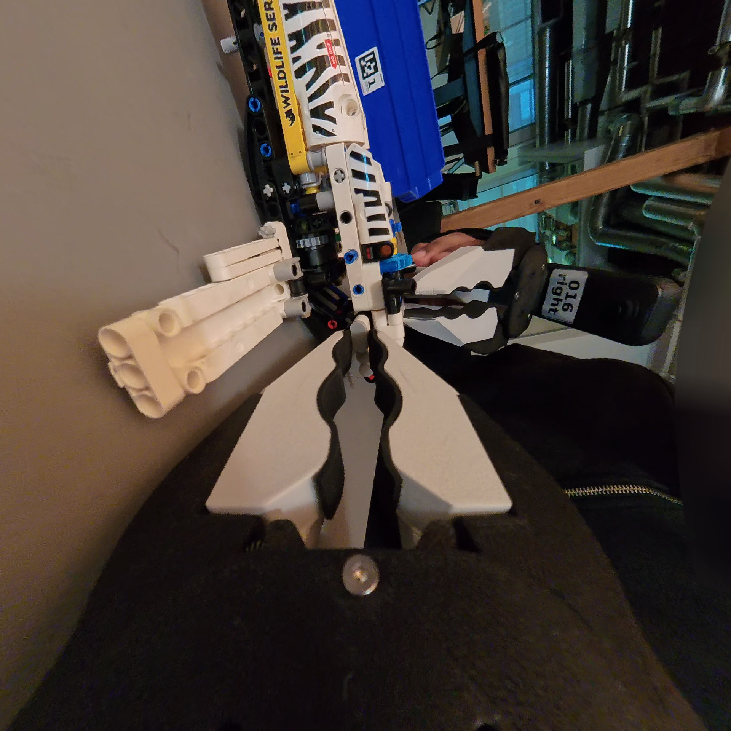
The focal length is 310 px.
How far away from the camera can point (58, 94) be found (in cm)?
7.5

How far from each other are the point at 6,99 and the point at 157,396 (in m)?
0.069

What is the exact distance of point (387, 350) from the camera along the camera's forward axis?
118mm

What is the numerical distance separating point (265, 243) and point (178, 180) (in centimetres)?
3.4

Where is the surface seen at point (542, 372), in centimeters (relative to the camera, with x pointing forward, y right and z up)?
(36.4, 21.0, -0.9)

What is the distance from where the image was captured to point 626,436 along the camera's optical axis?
0.290 metres

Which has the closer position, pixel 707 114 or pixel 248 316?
pixel 248 316

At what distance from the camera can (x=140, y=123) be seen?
0.095m

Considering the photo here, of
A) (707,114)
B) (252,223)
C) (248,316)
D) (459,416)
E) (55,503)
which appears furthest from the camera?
(707,114)

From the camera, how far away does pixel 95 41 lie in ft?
0.282

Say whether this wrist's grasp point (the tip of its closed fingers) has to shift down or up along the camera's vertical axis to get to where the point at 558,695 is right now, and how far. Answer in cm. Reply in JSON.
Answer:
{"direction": "down", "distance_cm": 5.6}

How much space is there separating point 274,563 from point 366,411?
195 millimetres

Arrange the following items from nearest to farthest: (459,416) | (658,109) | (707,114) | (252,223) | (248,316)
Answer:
1. (459,416)
2. (248,316)
3. (252,223)
4. (707,114)
5. (658,109)

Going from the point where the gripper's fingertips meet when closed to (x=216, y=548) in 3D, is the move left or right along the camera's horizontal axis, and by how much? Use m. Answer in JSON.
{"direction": "left", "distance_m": 0.028}

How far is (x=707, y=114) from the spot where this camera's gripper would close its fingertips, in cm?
398.3

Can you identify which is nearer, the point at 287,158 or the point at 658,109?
the point at 287,158

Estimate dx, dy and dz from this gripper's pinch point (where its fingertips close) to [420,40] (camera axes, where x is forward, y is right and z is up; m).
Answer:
(0.217, 0.066, 0.377)

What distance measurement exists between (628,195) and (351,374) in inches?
173.80

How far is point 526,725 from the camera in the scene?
37 mm

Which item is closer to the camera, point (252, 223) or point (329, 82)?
point (329, 82)

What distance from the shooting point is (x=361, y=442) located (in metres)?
0.225

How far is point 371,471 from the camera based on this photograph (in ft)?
0.762

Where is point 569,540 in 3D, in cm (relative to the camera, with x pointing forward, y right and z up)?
(5.9, 3.9, -3.3)

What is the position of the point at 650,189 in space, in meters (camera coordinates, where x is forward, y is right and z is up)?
(2.475, 2.297, 1.421)

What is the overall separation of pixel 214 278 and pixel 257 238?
1.98 inches

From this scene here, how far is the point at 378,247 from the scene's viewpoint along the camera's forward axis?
139mm

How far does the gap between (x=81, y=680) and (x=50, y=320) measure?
0.211 feet
